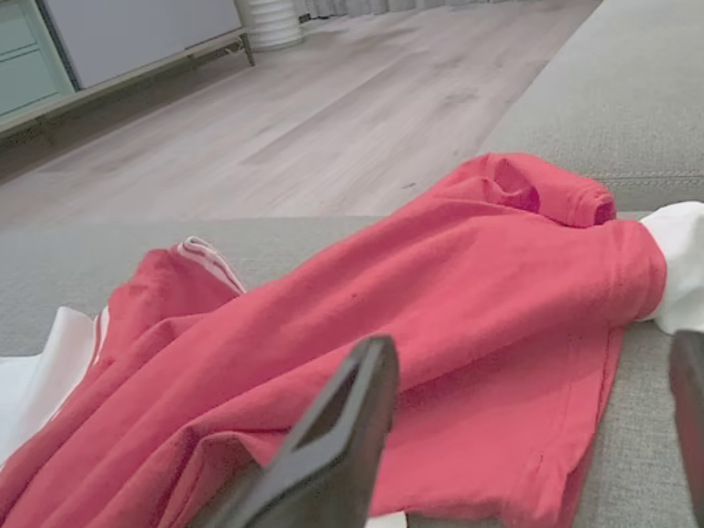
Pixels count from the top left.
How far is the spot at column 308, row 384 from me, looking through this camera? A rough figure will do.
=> 26 centimeters
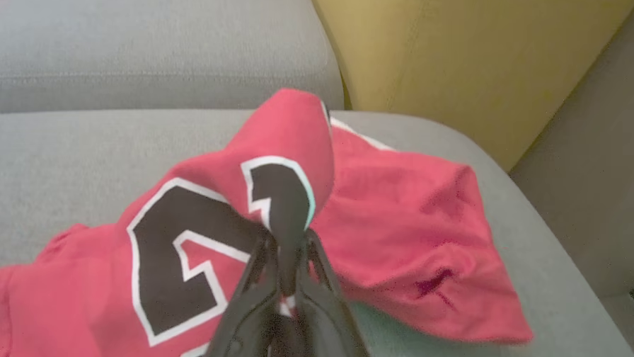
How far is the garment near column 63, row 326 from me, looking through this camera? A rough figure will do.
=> 14 centimeters
